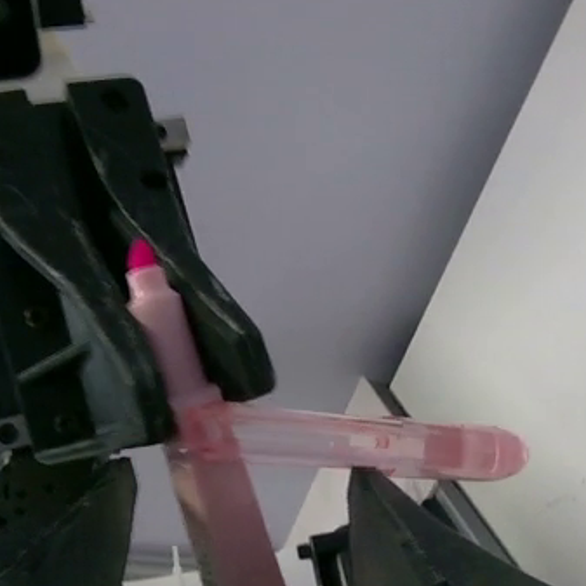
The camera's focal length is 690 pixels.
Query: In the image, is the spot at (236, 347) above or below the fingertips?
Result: Above
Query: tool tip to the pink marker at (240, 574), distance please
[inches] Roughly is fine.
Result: Approx. 1 inch
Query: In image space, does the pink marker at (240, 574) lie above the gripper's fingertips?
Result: No
